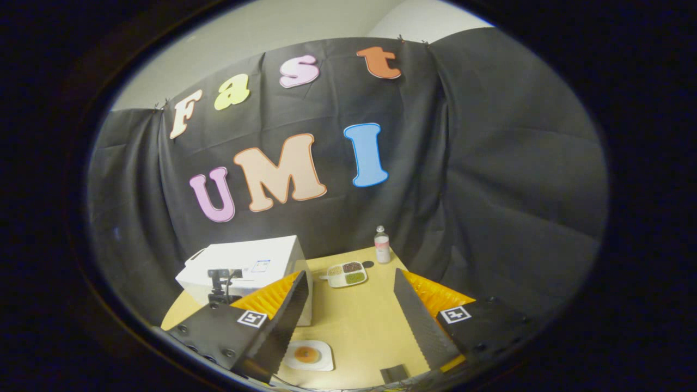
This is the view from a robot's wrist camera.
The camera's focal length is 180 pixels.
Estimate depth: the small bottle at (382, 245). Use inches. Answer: 25.9 inches
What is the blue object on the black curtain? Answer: A letter I
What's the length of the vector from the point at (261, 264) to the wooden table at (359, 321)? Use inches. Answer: 13.9 inches
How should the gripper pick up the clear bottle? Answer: Grip it gently around the middle and keep it upright as you lift.
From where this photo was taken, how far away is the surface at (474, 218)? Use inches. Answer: 25.3 inches
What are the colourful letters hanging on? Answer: A black curtain
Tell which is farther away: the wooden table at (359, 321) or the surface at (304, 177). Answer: the surface at (304, 177)
